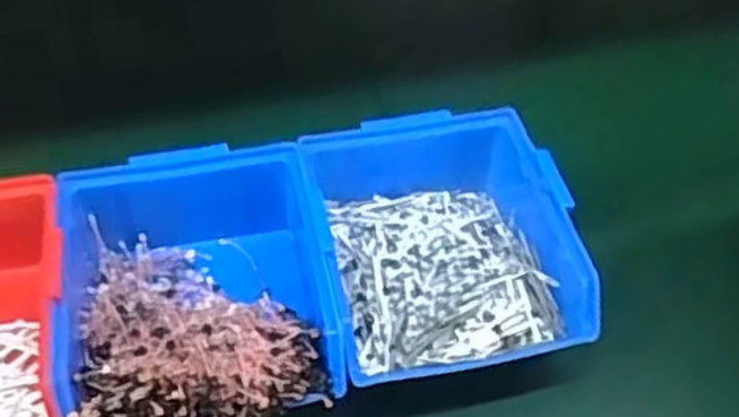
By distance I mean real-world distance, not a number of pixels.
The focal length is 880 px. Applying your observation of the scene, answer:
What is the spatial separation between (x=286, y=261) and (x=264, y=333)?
72 millimetres

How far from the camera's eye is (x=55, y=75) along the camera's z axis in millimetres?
1301

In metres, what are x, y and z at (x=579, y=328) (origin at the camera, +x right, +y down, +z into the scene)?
(0.100, 0.057, 0.418)

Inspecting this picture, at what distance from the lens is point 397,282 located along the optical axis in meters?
0.446

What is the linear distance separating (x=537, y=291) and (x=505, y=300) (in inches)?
0.68

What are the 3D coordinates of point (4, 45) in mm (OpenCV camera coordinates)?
(-519, -232, 1256)

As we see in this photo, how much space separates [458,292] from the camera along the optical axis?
0.434m

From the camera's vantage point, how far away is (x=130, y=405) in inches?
14.17

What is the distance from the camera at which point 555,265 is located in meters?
0.441

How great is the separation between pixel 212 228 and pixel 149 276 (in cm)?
4.5

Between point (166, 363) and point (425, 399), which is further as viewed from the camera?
point (425, 399)

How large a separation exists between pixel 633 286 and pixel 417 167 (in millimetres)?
138

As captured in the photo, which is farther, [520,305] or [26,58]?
[26,58]

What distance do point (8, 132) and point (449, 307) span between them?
1072mm

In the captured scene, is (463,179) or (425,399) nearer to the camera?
(425,399)

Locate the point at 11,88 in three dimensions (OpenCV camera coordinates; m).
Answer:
(-0.523, -0.175, 1.289)

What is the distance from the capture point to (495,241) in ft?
1.570

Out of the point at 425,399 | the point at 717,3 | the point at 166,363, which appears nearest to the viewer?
the point at 166,363

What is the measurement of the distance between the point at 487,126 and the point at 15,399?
0.897ft

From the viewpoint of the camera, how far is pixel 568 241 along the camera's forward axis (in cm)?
42.5

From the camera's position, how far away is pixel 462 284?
436 mm

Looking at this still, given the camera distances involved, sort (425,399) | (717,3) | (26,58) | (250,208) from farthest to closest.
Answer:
(26,58) → (717,3) → (250,208) → (425,399)

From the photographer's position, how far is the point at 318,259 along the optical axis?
15.95 inches
